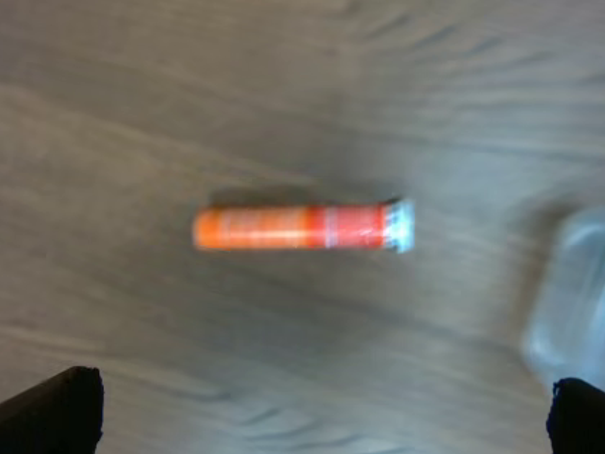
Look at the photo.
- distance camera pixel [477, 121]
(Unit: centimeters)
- 30.3 centimeters
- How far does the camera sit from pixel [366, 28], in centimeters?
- 30.9 centimeters
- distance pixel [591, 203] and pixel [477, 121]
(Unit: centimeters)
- 9.2 centimeters
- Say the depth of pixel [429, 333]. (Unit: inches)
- 12.5 inches
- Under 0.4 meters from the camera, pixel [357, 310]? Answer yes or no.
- Yes
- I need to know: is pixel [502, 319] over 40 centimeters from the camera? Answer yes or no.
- No
